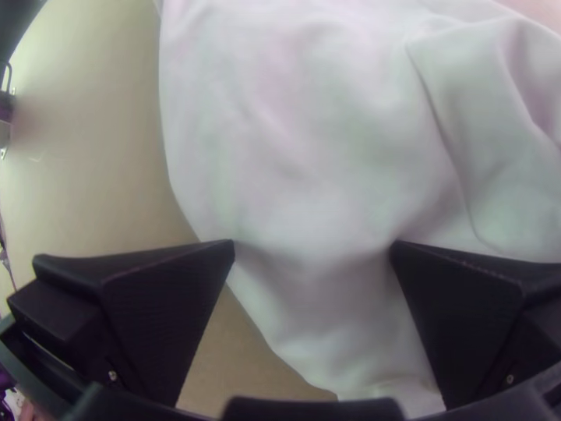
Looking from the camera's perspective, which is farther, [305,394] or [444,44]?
[305,394]

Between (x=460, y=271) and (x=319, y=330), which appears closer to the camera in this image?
(x=460, y=271)

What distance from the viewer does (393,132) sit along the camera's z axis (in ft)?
0.277

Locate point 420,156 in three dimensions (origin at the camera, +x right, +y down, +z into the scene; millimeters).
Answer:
(49, -18, 83)

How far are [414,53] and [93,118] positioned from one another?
221 mm

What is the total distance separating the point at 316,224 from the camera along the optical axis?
9.4cm

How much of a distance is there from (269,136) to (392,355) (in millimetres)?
105

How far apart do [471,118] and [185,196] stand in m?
0.123

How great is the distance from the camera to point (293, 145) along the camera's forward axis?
9.7cm

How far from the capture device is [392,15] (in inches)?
3.62

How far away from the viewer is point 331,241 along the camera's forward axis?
0.093m

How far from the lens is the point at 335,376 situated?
103 millimetres

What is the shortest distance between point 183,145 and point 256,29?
0.206 ft

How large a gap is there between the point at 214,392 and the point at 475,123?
0.673 feet

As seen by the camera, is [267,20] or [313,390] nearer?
[267,20]

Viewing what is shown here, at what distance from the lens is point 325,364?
0.103 m

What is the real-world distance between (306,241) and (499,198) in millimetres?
76

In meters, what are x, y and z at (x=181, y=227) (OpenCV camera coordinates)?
(-0.056, 0.010, 0.145)

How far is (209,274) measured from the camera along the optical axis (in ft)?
0.300

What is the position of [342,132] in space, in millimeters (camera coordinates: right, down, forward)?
(22, -28, 92)

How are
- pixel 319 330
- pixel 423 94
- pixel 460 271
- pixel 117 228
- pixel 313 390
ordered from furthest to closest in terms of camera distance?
pixel 117 228 → pixel 313 390 → pixel 319 330 → pixel 423 94 → pixel 460 271

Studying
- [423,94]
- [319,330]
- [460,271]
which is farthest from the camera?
[319,330]

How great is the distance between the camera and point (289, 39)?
96 mm
